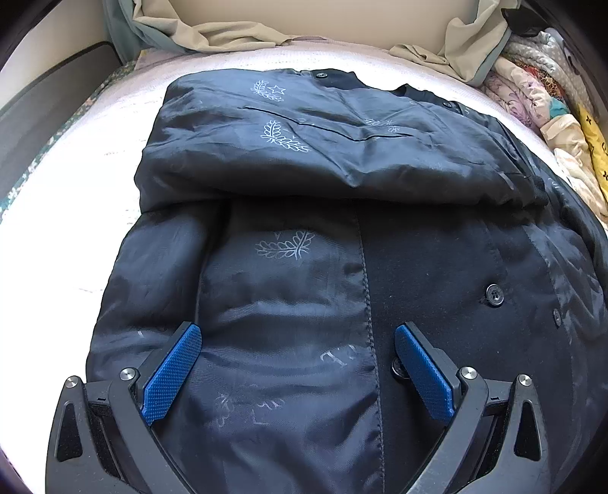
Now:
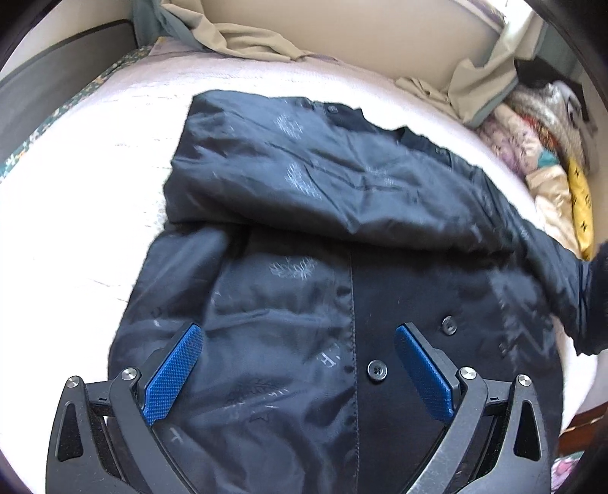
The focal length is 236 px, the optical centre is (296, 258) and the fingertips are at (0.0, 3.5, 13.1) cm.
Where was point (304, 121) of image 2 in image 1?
[288, 84]
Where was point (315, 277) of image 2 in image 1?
[314, 254]
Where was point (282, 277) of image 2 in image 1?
[271, 259]
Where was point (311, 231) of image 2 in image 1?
[302, 194]
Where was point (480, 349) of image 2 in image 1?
[533, 318]
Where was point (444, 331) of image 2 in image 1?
[489, 303]
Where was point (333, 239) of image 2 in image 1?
[331, 201]
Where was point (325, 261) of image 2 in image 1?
[324, 232]
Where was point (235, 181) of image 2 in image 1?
[201, 150]
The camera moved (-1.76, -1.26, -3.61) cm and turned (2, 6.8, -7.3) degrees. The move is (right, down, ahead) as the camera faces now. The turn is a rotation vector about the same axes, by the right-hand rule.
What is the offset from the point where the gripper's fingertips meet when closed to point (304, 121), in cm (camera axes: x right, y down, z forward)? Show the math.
Match in image 1: (288, 84)
Lens distortion: too large to triangulate
Depth by eye ≈ 20.8 cm
Right of the camera ≈ 0.8 cm
Down from the camera ≈ -13.8 cm
Offset = (right, down, depth) − fingertips = (0.8, -13.8, 20.8) − (0.0, 3.5, 13.1) = (0.8, -17.3, 7.7) cm
If I closed now, would that point be between the fingertips? no
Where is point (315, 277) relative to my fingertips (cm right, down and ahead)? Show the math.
Match in image 1: (314, 254)
Lens distortion: small
Corrected for the turn = (314, 254) rotated by (-2, -6.8, 7.3) degrees = (286, 263)
Shift in x = 286 − 315 = -29 px
Pixels from centre = 286 − 296 = -10 px
Depth = (focal length × move right − pixels from centre × move ahead) / shift = (236 × (-1.76) − (-10) × (-3.61)) / (-29) = (-415.36 − 36.1) / (-29) = -451.46 / (-29) = 15.6 cm
Right of the camera = (x − centre x) × depth / focal length = (315 − 296) × 15.6 / 236 = 1.3 cm
Down from the camera = (y − centre y) × depth / focal length = (277 − 258) × 15.6 / 236 = 1.3 cm
Offset = (right, down, depth) − fingertips = (1.3, 1.3, 15.6) − (0.0, 3.5, 13.1) = (1.3, -2.2, 2.5) cm
If I closed now, would that point be between the fingertips? no
